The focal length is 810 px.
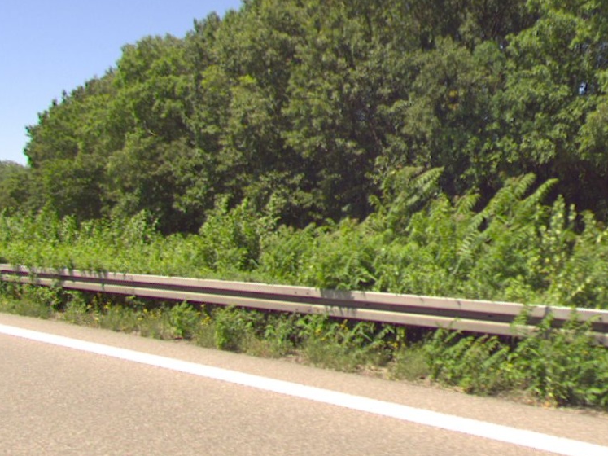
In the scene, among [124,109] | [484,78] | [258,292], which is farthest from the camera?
[124,109]

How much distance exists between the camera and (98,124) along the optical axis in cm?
6596

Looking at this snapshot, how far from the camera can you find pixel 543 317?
6910 mm

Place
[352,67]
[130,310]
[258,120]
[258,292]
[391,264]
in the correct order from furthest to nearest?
[258,120], [352,67], [130,310], [258,292], [391,264]

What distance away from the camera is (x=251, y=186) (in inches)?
2338

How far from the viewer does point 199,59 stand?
57.8m

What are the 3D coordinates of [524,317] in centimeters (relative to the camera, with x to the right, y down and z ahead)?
(198, 79, 711)

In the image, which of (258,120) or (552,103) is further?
(258,120)

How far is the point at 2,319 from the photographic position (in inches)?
534

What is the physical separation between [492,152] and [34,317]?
78.3 ft

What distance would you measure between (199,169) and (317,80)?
86.2 feet

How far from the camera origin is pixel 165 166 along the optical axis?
6038 centimetres

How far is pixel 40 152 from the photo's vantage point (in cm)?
8339

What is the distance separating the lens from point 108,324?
12.1 m

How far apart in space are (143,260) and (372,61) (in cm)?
3168

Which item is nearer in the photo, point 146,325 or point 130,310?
point 146,325

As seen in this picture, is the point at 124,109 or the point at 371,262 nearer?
the point at 371,262

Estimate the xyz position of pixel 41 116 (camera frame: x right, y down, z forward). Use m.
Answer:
(-24.96, -10.60, 83.22)

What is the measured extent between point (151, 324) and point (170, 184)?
5873cm

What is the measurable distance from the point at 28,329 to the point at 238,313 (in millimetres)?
3485

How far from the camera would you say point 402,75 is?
123 feet

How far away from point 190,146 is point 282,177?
1965 cm

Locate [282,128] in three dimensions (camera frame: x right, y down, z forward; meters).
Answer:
(-1.12, -5.84, 49.23)
